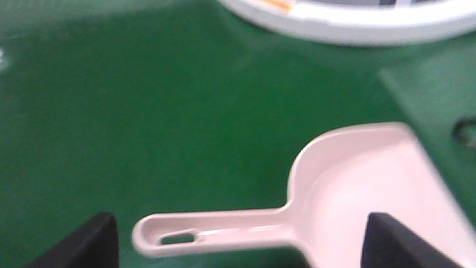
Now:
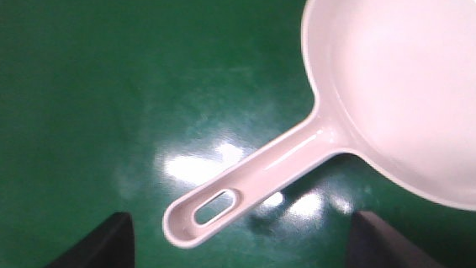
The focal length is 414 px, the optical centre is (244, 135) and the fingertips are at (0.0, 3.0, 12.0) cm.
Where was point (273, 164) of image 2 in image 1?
[235, 229]
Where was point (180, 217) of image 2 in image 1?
[150, 232]
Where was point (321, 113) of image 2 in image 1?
[288, 212]
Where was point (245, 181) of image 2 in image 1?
[208, 231]
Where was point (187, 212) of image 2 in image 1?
[156, 233]
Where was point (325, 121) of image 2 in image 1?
[288, 219]
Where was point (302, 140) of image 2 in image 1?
[265, 224]
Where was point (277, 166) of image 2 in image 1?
[238, 232]
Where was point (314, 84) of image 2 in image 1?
[292, 191]
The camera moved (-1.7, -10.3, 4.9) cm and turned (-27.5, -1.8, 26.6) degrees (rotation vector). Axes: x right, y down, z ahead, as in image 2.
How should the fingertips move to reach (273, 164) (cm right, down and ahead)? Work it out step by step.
Same point in image 1: (235, 229)
Lens distortion: small
Corrected for the turn = (235, 229) rotated by (27.5, 1.8, -26.6) degrees = (245, 24)
Parallax in y = 24 - 164 = -140 px
Pixels from centre = 24 - 135 = -111 px
Depth = (focal length · move down - pixels from centre · move ahead) / parallax = (414 · (-10.3) - (-111) · 4.9) / (-140) = (-4264.2 - (-543.9)) / (-140) = -3720.3 / (-140) = 26.6 cm
Right of the camera = (x - centre x) · depth / focal length = (273 - 244) · 26.6 / 414 = 1.9 cm
Down from the camera = (y - centre y) · depth / focal length = (164 - 135) · 26.6 / 414 = 1.9 cm
Offset = (right, down, depth) - fingertips = (1.9, 1.9, 26.6) - (0.0, 3.0, 12.0) = (1.9, -1.1, 14.6) cm
Between the fingers? no
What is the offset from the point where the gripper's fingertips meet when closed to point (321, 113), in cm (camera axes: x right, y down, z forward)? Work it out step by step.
Same point in image 1: (288, 212)
Lens distortion: small
Corrected for the turn = (288, 212) rotated by (27.5, 1.8, -26.6) degrees = (287, -17)
Parallax in y = -17 - 113 = -130 px
Pixels from centre = -17 - 135 = -152 px
Depth = (focal length · move down - pixels from centre · move ahead) / parallax = (414 · (-10.3) - (-152) · 4.9) / (-130) = (-4264.2 - (-744.8)) / (-130) = -3519.4 / (-130) = 27.1 cm
Right of the camera = (x - centre x) · depth / focal length = (321 - 244) · 27.1 / 414 = 5.0 cm
Down from the camera = (y - centre y) · depth / focal length = (113 - 135) · 27.1 / 414 = -1.4 cm
Offset = (right, down, depth) - fingertips = (5.0, -1.4, 27.1) - (0.0, 3.0, 12.0) = (5.0, -4.4, 15.1) cm
Between the fingers? no
